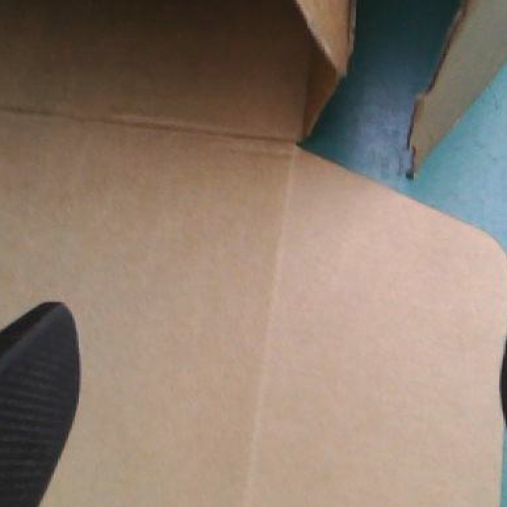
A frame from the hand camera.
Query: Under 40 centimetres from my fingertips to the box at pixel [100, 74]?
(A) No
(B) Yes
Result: B
